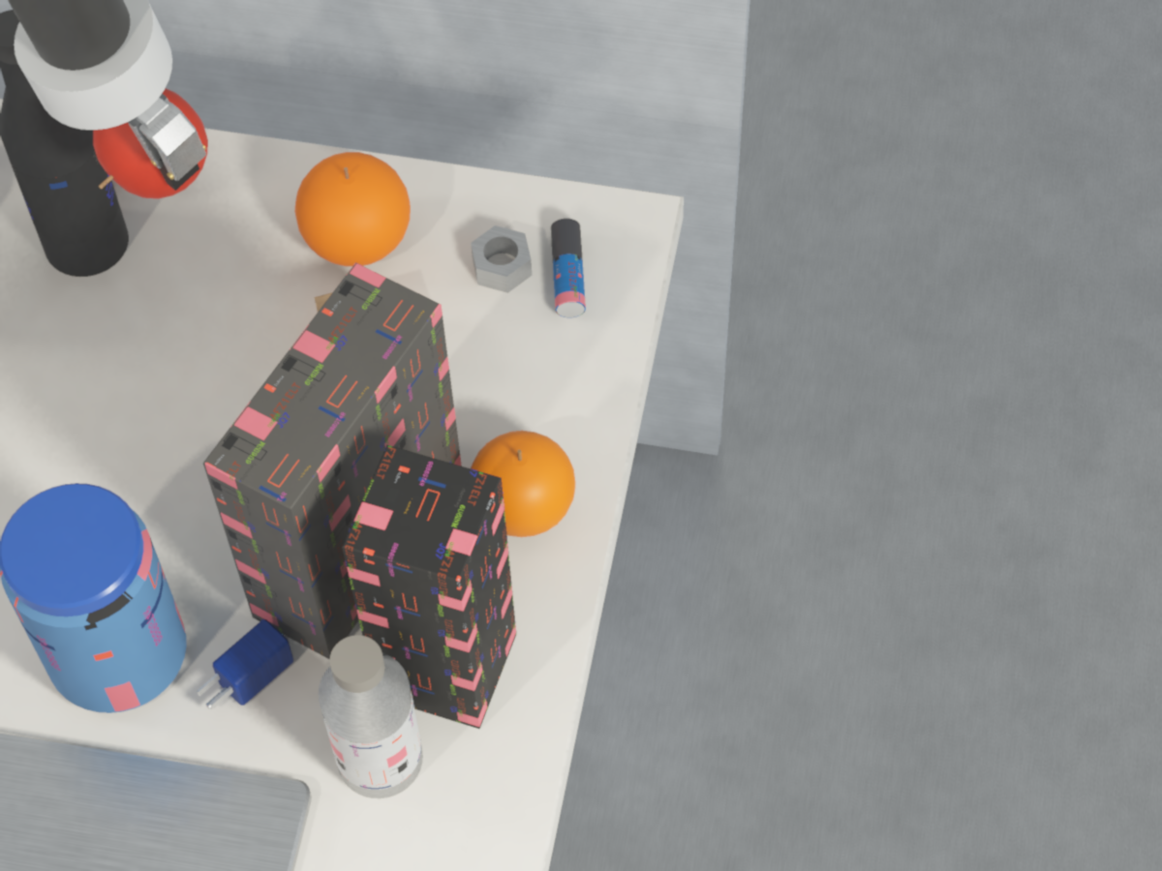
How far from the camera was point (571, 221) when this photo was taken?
5.331ft

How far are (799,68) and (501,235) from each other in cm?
120.8

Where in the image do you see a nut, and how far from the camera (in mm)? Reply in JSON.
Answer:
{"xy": [502, 245], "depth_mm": 1628}

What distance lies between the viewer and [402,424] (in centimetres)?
140.5

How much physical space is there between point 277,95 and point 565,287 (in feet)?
1.929

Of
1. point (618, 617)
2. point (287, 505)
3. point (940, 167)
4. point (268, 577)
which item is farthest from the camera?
point (940, 167)

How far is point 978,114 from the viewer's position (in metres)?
2.709

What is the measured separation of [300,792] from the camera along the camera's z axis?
1.423 metres

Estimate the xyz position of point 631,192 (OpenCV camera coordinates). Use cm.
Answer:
(3.6, -17.4, 166.1)

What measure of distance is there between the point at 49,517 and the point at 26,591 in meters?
0.049

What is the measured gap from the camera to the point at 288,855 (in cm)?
140.3

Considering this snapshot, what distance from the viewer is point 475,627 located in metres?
1.356

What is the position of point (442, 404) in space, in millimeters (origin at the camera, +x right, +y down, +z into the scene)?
(-87, -20, 1452)

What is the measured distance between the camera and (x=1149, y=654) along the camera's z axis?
2.360 m

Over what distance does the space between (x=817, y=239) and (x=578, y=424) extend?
3.652 ft

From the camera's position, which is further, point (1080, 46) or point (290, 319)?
point (1080, 46)

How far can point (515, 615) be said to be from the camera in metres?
1.494

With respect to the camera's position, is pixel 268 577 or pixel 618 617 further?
pixel 618 617
